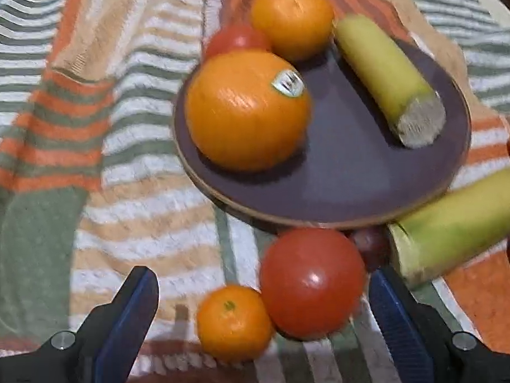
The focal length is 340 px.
required jaw opening for the yellow fruit at (x=247, y=112) = 63 mm
the yellow fruit at (x=247, y=112)/the red tomato at (x=312, y=273) closer to camera = the red tomato
point-to-point distance the dark round plate at (x=352, y=175)–the red tomato at (x=312, y=273) = 82 mm
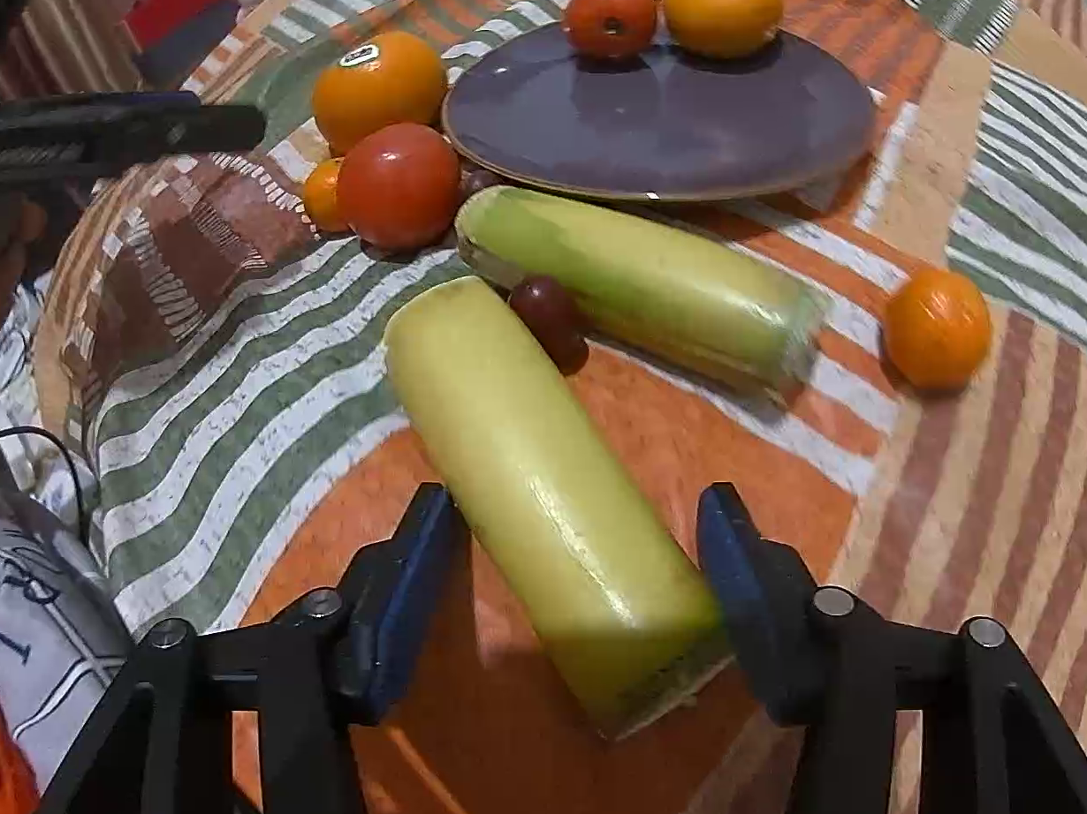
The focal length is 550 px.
required jaw opening for the corn at (x=624, y=614) = 33 mm
the corn at (x=624, y=614)/the red tomato at (x=610, y=21) closer to camera = the corn
point-to-point distance the dark purple plate at (x=673, y=124)–the red tomato at (x=610, y=21) = 70 mm
